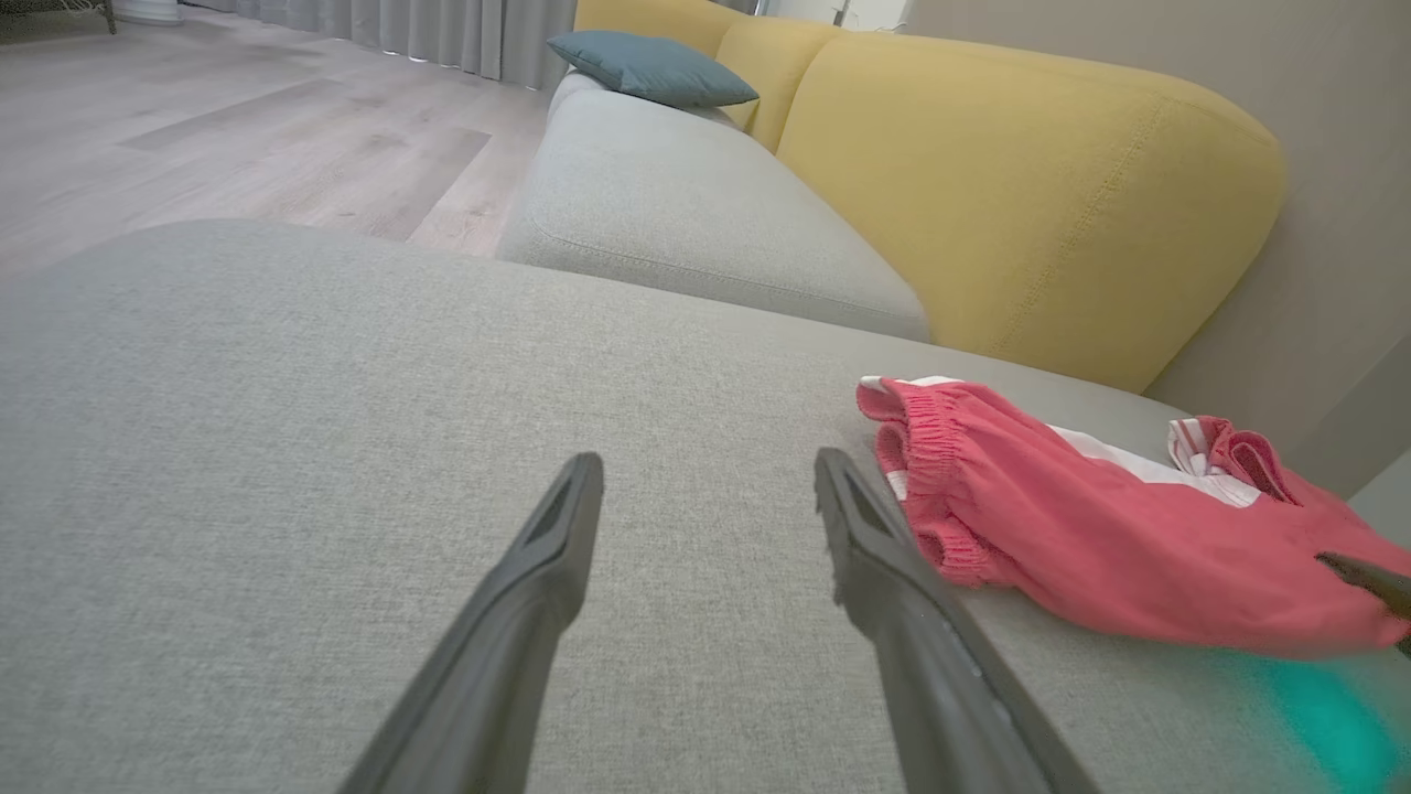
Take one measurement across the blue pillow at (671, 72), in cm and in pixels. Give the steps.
Physical size ~ 65.5 cm
Opposite edges: (551, 38), (758, 97)
Apparent size = sqrt((758 - 551)**2 + (97 - 38)**2) = 215 px
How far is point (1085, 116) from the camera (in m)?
0.603
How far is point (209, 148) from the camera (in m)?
1.287
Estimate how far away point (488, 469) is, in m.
0.225
